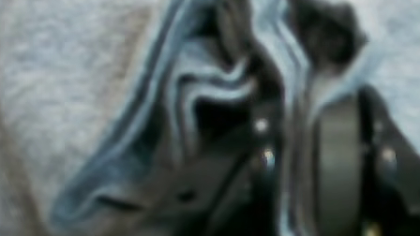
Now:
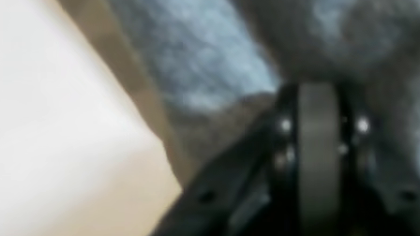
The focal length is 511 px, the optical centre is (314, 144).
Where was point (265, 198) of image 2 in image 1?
on the gripper
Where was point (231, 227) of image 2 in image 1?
on the gripper
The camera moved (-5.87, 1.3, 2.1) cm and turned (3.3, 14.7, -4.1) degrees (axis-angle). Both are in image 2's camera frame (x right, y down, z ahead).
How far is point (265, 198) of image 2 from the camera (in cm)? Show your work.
In image 1: it moves with the camera, so can't triangulate
Depth by eye ≈ 9.0 cm
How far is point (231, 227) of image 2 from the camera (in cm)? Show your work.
In image 1: it moves with the camera, so can't triangulate
Depth by eye ≈ 8.2 cm
